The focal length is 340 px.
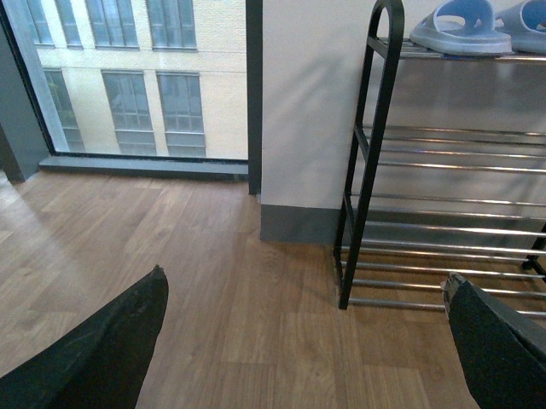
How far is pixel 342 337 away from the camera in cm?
67.1

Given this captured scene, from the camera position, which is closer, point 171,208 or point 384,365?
point 384,365

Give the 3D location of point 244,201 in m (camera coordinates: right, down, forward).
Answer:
(-0.091, -0.025, 1.099)

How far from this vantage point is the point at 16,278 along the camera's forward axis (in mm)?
813

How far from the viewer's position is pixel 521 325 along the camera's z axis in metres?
0.074

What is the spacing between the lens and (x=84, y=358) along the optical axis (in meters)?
0.065

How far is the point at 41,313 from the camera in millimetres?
726

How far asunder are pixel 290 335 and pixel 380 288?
0.239 meters

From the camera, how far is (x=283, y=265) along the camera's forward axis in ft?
2.763

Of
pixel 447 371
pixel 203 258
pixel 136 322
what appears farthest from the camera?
pixel 203 258

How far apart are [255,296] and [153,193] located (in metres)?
0.588

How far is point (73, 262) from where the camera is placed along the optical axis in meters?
0.856

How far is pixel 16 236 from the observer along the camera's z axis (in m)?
0.951

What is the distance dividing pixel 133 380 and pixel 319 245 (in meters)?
0.836

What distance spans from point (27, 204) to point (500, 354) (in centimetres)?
132.8

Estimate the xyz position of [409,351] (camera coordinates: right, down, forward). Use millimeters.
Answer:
(261, 272, 645)

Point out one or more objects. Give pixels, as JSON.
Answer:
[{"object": "slides", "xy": [461, 25]}, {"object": "shoe rack", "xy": [366, 169]}]

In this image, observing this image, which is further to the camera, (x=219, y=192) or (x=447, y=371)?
(x=219, y=192)
